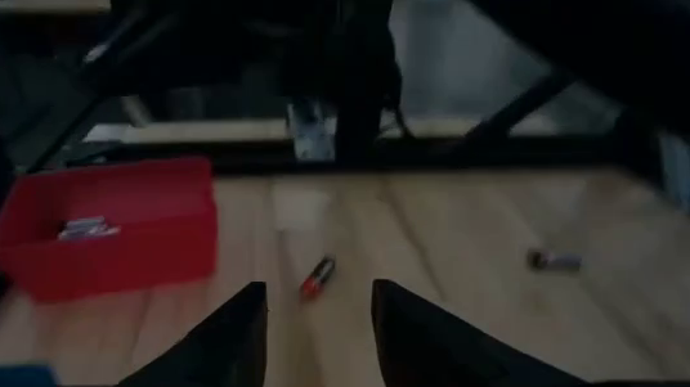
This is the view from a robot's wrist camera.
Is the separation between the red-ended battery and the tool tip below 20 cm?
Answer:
No.
